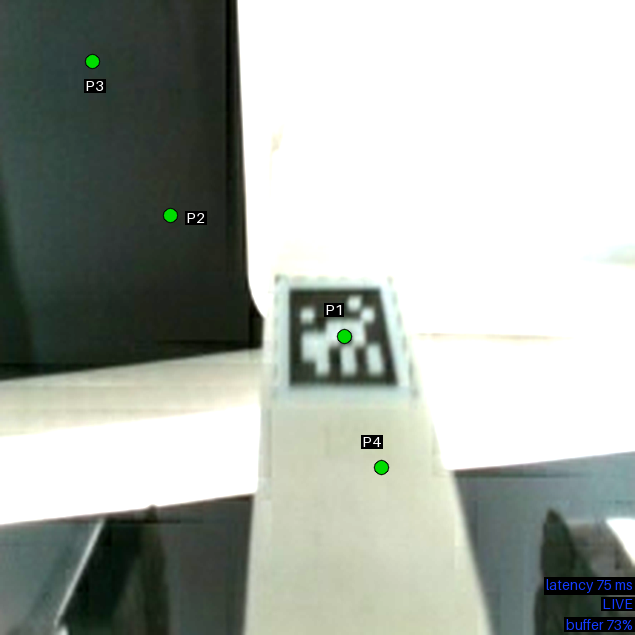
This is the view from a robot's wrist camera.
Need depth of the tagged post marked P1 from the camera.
approx. 89 mm
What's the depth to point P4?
approx. 73 mm
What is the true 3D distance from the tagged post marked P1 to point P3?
approx. 131 mm
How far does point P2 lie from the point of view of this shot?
approx. 182 mm
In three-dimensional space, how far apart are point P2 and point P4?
approx. 134 mm
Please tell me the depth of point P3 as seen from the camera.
approx. 169 mm
